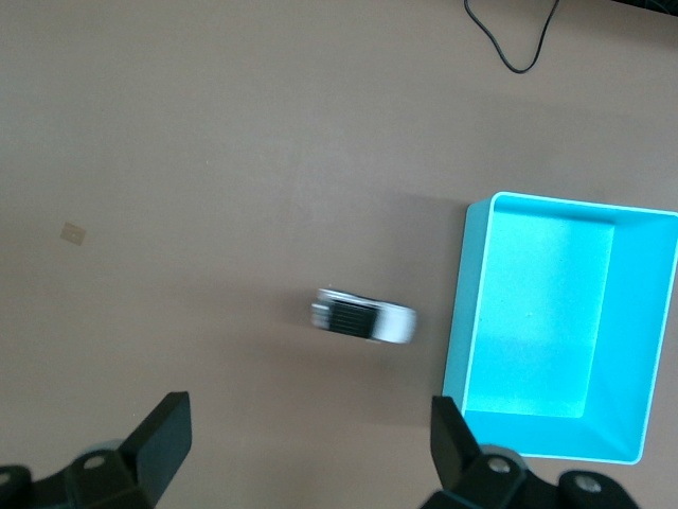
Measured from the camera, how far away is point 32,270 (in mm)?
553

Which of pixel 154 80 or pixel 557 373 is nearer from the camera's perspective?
pixel 154 80

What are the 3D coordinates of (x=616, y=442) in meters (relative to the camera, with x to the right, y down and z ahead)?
(0.363, 0.247, 0.537)

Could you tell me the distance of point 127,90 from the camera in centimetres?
54.1

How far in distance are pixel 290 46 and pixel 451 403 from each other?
53.9 centimetres

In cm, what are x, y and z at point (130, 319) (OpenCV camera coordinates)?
(-29.2, 8.8, 56.5)

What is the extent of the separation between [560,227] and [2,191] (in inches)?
30.32

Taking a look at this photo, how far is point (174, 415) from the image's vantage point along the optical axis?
5.34 inches

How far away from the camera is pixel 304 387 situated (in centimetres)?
58.7

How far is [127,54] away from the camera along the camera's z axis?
21.17 inches

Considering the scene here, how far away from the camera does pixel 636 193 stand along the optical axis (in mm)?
593

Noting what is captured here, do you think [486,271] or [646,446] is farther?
[646,446]

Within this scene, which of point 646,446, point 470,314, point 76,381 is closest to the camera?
point 470,314

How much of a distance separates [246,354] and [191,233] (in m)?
0.185

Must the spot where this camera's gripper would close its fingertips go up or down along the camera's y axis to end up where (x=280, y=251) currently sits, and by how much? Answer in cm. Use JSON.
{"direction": "up", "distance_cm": 6.6}

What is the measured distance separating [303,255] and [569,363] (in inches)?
16.60

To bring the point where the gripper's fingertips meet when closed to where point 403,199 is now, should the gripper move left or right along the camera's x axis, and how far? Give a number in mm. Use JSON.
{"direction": "right", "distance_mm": 97}

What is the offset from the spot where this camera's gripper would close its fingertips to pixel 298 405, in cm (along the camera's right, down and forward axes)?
(-5.2, 15.5, 42.5)

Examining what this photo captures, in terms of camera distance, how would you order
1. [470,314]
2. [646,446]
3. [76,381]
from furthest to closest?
[646,446]
[76,381]
[470,314]

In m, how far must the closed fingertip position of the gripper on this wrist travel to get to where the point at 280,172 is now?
0.440

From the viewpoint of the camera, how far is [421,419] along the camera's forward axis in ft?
1.973

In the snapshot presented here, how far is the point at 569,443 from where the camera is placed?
535 mm

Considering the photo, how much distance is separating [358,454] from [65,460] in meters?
0.418

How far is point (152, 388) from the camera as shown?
22.63 inches

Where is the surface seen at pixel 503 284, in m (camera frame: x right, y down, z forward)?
(0.232, 0.041, 0.587)

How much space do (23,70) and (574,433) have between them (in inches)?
34.80

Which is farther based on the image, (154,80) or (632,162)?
(632,162)
